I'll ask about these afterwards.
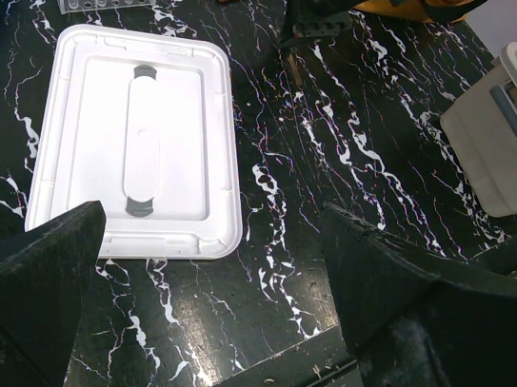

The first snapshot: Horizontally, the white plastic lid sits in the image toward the left.
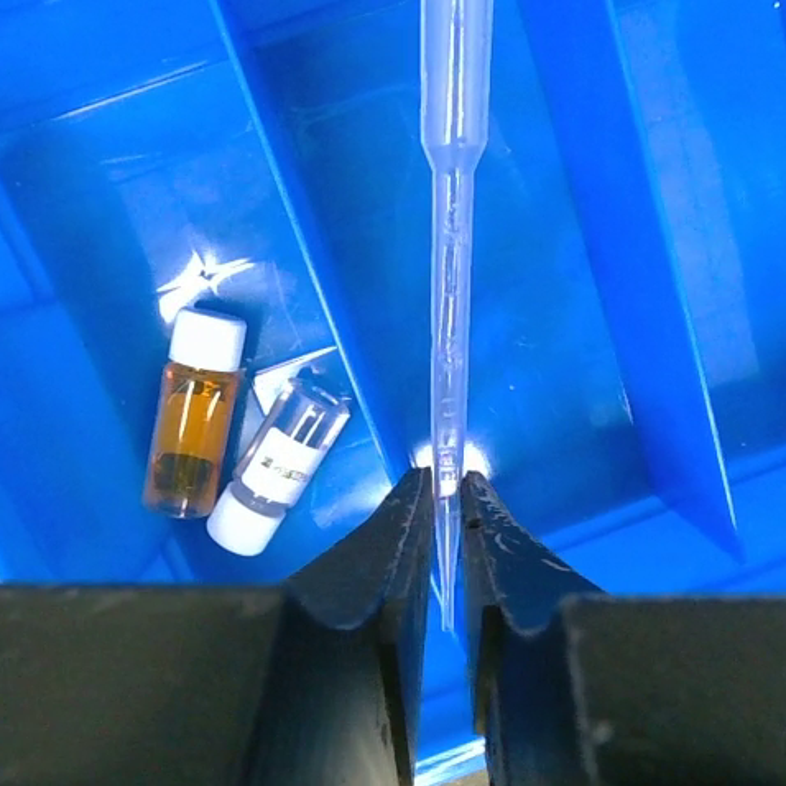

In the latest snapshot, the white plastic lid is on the left.
